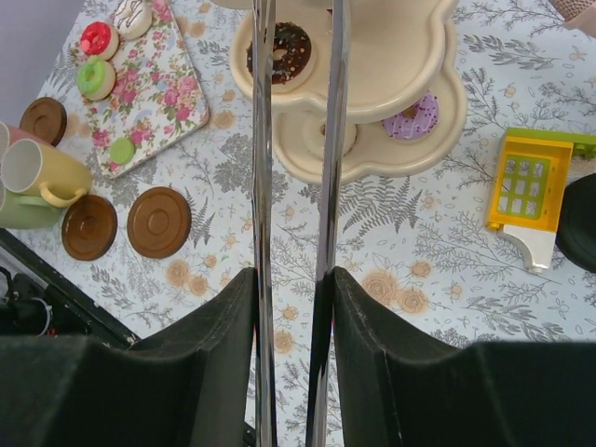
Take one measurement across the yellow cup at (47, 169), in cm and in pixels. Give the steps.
True span ~ 7.5 cm
Edge pixels: (39, 195), (55, 148)
Apparent span = sqrt((55 - 39)**2 + (195 - 148)**2) = 50 px
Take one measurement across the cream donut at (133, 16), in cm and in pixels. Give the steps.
True span ~ 6.6 cm
Edge pixels: (114, 20), (152, 20)
Apparent span = 152 - 114 = 38 px
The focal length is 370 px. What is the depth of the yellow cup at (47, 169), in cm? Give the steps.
Depth = focal length * true span / apparent span = 370 * 7.5 / 50 = 55.5 cm
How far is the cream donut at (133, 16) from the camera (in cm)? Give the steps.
Depth = focal length * true span / apparent span = 370 * 6.6 / 38 = 64.3 cm
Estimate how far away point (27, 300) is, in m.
0.591
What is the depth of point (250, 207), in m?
0.517
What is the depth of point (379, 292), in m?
0.445
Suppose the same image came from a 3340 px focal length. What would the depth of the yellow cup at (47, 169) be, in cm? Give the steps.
Depth = focal length * true span / apparent span = 3340 * 7.5 / 50 = 501.0 cm
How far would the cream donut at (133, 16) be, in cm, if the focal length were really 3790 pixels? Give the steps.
Depth = focal length * true span / apparent span = 3790 * 6.6 / 38 = 658.3 cm
